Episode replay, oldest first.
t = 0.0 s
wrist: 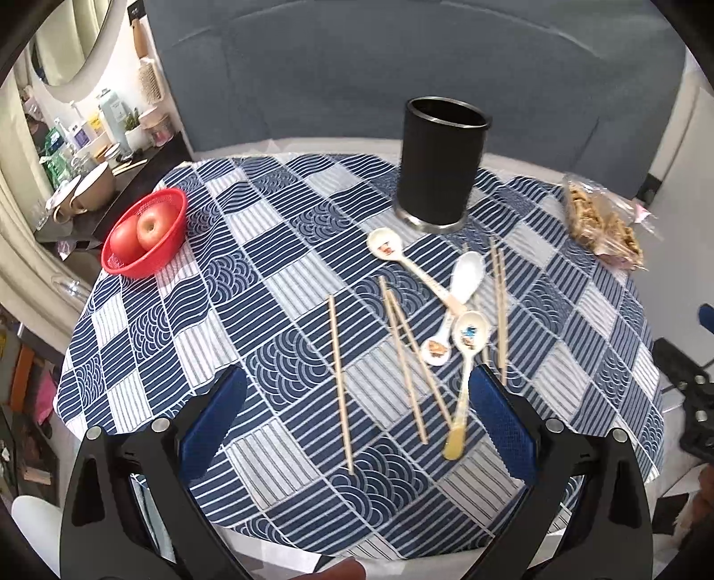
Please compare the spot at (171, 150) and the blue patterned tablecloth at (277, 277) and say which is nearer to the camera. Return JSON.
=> {"value": "blue patterned tablecloth at (277, 277)"}
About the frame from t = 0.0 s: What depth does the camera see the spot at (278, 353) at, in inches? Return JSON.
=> {"value_in": 10.9}
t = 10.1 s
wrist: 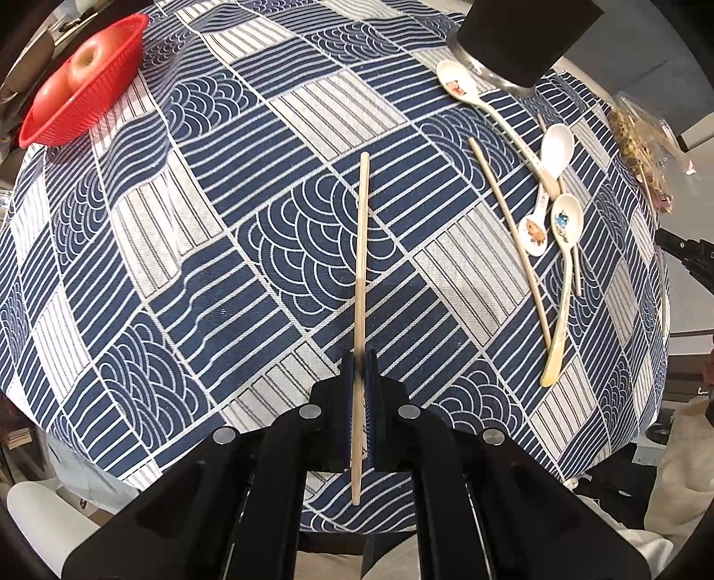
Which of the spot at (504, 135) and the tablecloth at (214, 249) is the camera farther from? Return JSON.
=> {"value": "spot at (504, 135)"}
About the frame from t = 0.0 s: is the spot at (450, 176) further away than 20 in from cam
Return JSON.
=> {"value": false}
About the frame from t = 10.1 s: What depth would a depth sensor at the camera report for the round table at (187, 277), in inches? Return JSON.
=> {"value_in": 5.4}
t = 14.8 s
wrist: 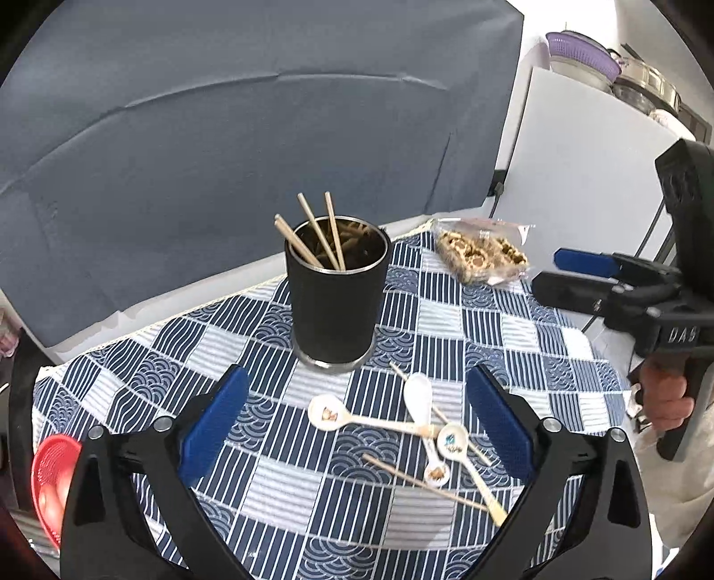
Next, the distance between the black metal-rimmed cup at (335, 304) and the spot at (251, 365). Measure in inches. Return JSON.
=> {"value_in": 6.3}
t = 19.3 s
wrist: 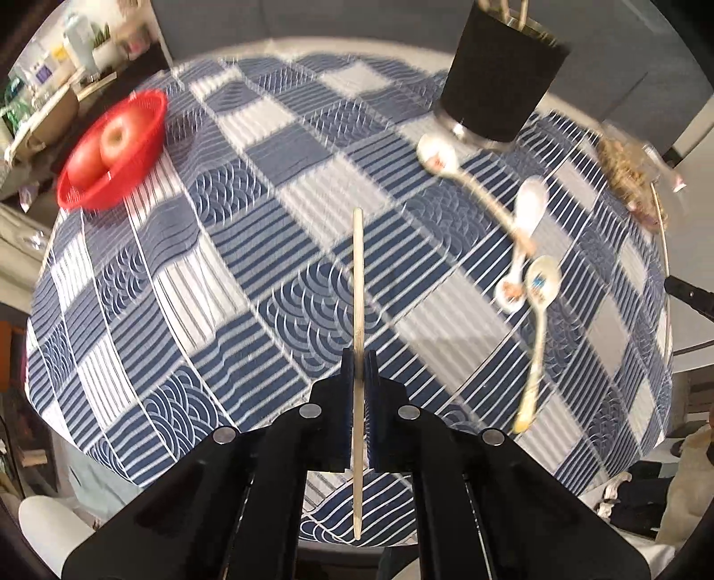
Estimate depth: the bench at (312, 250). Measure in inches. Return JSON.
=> {"value_in": 8.7}
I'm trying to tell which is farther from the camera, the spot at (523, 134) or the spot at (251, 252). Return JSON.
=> {"value": "spot at (523, 134)"}
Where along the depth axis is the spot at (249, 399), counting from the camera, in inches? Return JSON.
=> {"value_in": 7.2}
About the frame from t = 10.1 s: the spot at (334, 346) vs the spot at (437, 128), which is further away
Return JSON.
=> {"value": "spot at (437, 128)"}
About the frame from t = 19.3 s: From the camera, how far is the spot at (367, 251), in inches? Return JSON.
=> {"value_in": 8.8}
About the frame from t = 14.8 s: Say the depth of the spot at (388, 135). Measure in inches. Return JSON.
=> {"value_in": 16.8}
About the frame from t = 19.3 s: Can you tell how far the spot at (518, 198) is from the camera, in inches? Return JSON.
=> {"value_in": 9.4}
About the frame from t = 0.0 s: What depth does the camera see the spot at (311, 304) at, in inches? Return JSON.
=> {"value_in": 12.1}
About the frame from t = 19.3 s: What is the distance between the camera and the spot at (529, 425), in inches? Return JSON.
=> {"value_in": 7.4}
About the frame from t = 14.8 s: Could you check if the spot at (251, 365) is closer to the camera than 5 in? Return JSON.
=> {"value": false}
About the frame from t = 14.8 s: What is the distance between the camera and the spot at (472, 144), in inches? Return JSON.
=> {"value_in": 21.3}
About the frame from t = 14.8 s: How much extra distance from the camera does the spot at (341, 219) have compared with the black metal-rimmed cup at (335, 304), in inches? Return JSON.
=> {"value_in": 1.7}
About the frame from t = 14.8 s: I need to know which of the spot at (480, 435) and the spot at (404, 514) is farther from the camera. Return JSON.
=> {"value": "spot at (480, 435)"}
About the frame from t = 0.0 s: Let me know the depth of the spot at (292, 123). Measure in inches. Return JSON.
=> {"value_in": 19.1}
